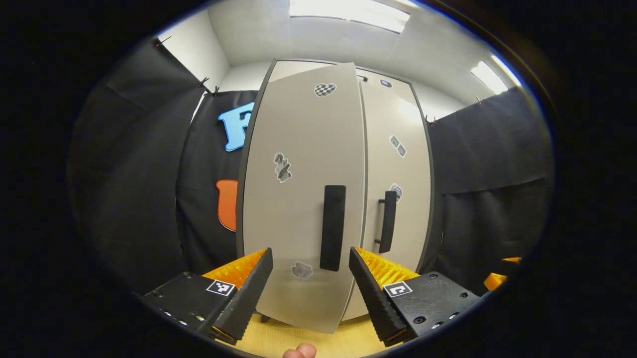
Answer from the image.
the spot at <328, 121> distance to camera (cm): 27
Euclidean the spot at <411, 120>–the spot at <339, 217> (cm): 35
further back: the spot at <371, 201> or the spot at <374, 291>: spot at <371, 201>
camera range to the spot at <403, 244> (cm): 29
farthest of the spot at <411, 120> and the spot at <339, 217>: spot at <411, 120>
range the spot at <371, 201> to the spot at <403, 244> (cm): 16
